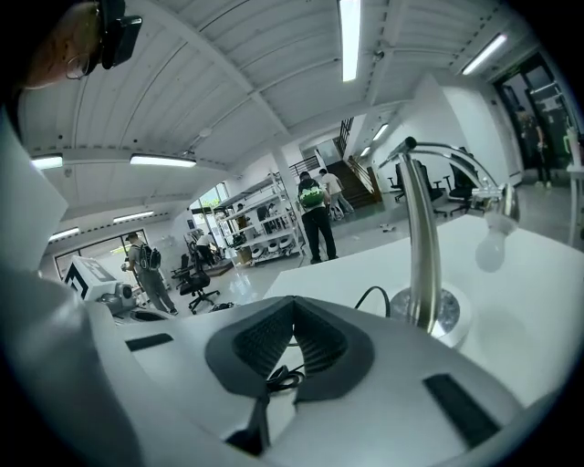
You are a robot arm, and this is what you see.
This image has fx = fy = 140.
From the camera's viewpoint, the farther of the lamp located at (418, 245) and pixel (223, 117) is pixel (223, 117).
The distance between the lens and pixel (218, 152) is 2.63 m.
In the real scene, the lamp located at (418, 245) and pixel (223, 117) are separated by 2.71 m, point to point.
